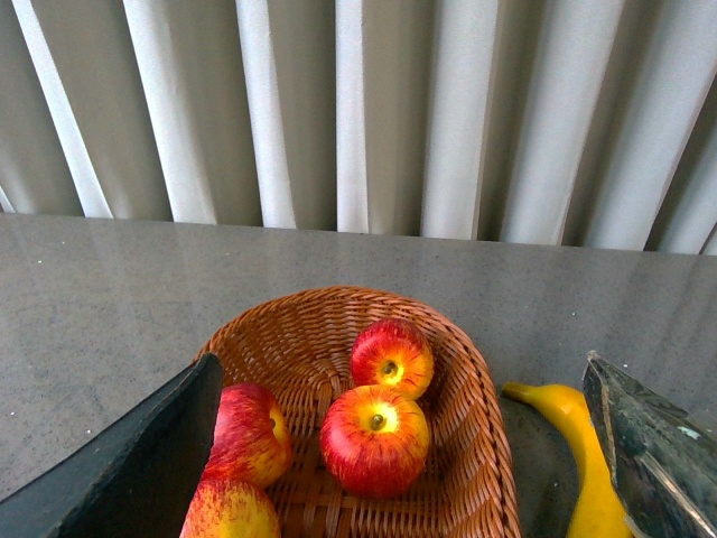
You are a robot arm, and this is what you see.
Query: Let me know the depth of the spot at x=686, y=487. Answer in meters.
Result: Estimated at 0.071 metres.
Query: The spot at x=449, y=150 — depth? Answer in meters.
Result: It's about 0.616 metres away.
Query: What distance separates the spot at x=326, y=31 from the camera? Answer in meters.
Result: Depth: 0.576 metres.
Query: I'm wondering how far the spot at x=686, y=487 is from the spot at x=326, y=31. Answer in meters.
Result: That's roughly 0.621 metres.
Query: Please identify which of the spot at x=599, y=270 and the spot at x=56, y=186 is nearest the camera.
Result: Should be the spot at x=599, y=270.
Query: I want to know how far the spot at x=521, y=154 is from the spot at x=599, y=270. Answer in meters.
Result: Somewhere around 0.195 metres.
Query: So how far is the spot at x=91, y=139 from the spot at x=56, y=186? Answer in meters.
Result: I'd say 0.160 metres.
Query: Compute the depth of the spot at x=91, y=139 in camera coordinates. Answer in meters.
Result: About 0.634 metres from the camera.
